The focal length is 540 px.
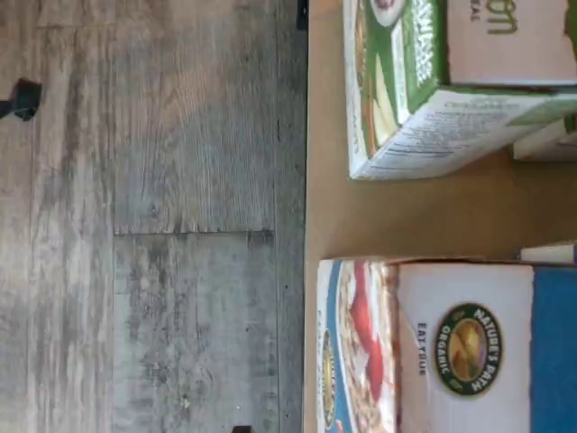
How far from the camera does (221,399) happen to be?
43.9 cm

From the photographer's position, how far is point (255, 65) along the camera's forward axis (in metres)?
0.460

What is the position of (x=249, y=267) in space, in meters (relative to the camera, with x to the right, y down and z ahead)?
(-0.039, 0.034, 0.447)

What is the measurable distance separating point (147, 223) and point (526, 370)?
1.130 ft

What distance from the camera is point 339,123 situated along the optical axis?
0.374 metres

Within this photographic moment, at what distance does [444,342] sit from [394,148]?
0.117 metres

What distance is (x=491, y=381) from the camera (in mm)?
169

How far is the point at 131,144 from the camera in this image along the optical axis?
0.455 metres

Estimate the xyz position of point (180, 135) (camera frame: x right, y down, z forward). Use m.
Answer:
(-0.097, -0.076, 0.455)

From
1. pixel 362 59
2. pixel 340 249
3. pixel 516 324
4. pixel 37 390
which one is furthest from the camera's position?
pixel 37 390

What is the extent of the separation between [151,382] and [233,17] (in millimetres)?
310

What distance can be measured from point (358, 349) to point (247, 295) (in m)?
0.235

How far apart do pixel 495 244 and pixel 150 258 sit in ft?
0.876

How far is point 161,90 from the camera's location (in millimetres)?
459

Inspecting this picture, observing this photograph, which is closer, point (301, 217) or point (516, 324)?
point (516, 324)

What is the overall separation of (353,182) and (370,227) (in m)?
0.033

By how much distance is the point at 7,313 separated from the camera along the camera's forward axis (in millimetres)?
447

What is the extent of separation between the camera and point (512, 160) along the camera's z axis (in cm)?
37.2

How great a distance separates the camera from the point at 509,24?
0.565 feet

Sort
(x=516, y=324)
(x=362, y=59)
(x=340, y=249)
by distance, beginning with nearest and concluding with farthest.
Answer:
(x=516, y=324) < (x=362, y=59) < (x=340, y=249)

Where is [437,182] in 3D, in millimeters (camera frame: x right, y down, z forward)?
(96, -30, 371)

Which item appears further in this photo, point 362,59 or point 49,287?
point 49,287

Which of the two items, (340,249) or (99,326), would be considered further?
(99,326)
